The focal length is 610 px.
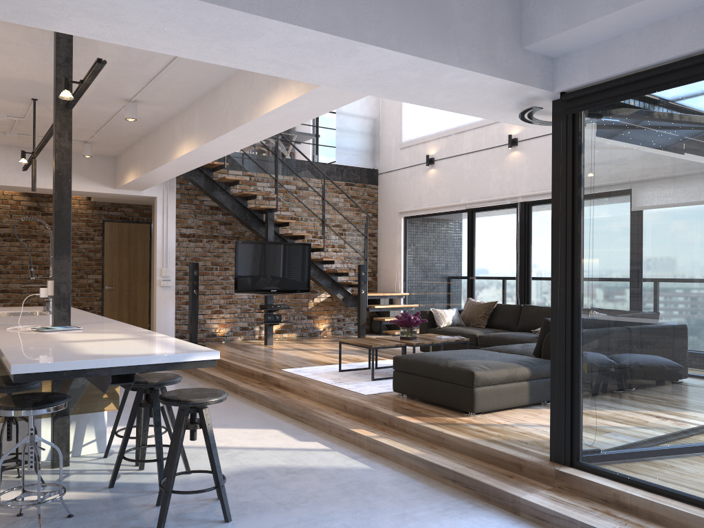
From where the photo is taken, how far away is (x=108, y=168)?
334 inches

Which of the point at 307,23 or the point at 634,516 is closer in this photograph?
the point at 307,23

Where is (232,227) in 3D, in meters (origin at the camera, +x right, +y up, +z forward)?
(-1.87, 0.71, 9.48)

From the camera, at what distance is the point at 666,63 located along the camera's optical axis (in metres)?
2.85

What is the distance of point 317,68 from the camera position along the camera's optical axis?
9.68 feet

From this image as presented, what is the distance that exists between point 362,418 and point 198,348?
2.34 meters

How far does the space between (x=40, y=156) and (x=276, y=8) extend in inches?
268

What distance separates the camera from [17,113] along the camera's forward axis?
6183mm

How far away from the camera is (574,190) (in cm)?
337

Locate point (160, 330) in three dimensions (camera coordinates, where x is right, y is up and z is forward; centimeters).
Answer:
(-279, -83, 889)

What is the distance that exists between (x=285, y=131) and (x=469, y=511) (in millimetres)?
7934

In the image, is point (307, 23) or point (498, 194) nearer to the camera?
point (307, 23)

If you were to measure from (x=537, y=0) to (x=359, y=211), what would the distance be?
305 inches

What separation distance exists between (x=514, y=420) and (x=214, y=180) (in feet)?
19.3

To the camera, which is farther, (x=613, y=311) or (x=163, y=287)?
(x=163, y=287)

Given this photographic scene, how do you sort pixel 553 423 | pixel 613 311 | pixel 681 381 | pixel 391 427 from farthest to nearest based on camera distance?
pixel 391 427 > pixel 553 423 > pixel 613 311 > pixel 681 381

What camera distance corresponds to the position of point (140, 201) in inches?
395

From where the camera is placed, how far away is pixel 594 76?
3099 mm

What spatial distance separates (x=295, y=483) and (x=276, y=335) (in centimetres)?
632

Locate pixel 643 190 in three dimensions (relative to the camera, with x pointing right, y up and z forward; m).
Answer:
(1.46, 0.41, 3.05)

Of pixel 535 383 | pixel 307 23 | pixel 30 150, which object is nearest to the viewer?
pixel 307 23

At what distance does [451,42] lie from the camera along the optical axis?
290cm
